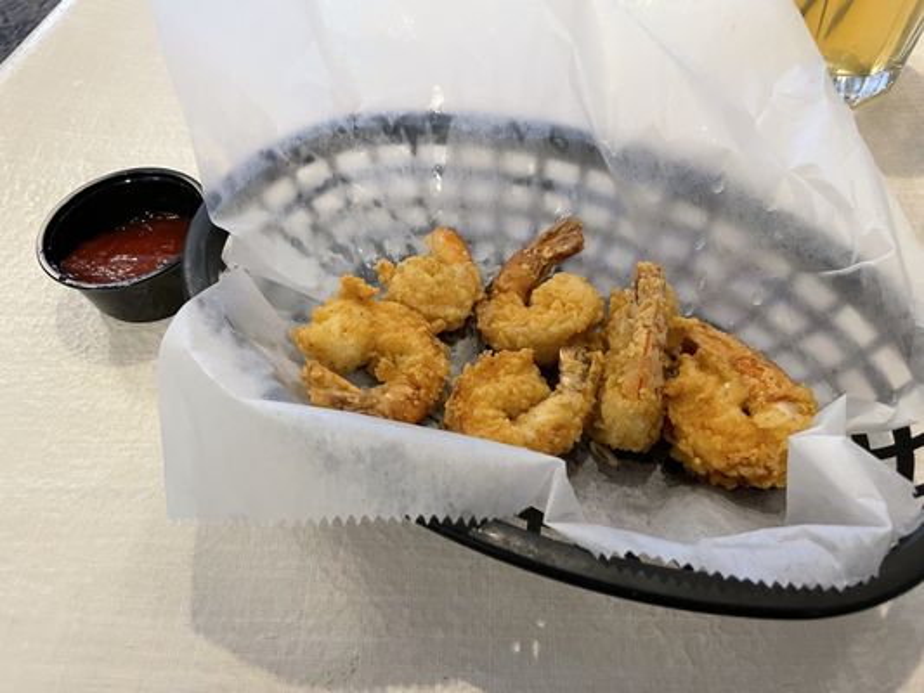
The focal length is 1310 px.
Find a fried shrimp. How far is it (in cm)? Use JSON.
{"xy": [635, 362], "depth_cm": 43.9}
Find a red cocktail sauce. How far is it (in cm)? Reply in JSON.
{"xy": [129, 250], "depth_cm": 50.4}
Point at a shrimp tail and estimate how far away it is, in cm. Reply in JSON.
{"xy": [540, 259], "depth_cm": 48.0}
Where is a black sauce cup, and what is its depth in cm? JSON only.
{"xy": [110, 215], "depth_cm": 51.2}
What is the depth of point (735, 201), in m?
0.48
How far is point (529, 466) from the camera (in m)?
0.39
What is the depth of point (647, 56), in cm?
48.6
